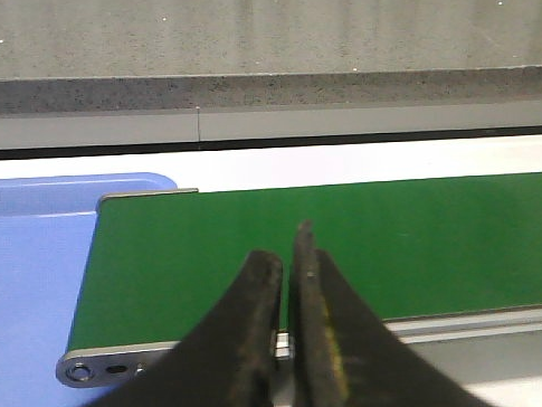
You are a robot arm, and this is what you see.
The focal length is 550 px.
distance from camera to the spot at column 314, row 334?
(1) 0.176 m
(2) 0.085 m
(2) 0.085 m
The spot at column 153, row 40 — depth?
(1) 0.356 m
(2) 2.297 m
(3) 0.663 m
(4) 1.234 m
(3) 0.663 m
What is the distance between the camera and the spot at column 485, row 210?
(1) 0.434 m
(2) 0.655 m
(1) 0.434 m
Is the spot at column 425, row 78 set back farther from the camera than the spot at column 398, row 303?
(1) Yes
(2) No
(1) Yes
